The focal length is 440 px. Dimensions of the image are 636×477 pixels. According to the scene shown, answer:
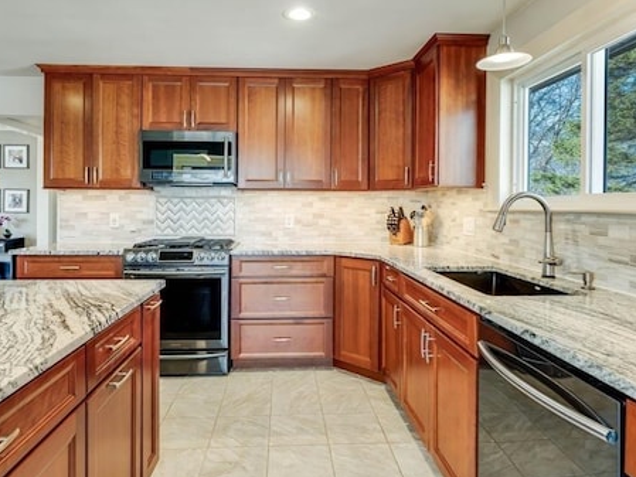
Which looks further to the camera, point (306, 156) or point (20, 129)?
point (20, 129)

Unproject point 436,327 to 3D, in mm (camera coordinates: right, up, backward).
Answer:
(497, -375, -1875)

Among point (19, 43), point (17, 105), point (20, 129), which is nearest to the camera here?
point (19, 43)

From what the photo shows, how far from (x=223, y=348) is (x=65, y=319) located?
6.43ft

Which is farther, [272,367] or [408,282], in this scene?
[272,367]

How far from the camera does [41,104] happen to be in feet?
11.9

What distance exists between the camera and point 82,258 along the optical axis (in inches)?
119

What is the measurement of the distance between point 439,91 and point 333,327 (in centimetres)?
174

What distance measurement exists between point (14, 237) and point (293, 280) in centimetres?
603

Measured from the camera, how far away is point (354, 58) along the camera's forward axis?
3213 millimetres

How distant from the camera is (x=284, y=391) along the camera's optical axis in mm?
2810

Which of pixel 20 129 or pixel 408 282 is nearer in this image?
pixel 408 282

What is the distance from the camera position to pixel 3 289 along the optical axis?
161 cm

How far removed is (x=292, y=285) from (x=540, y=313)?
2.00m

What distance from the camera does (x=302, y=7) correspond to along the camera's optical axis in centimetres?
243

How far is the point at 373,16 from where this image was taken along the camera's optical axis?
8.36ft

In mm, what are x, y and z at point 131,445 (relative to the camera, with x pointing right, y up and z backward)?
(-649, -717, -1505)

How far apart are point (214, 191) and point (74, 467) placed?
9.01 ft

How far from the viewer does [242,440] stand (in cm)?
220

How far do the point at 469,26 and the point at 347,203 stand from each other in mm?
1598

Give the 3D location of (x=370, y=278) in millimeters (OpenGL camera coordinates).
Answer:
(346, -265, -2966)

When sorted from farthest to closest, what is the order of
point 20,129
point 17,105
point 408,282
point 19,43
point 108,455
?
point 20,129 > point 17,105 > point 19,43 > point 408,282 > point 108,455

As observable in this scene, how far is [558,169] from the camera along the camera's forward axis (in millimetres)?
2341
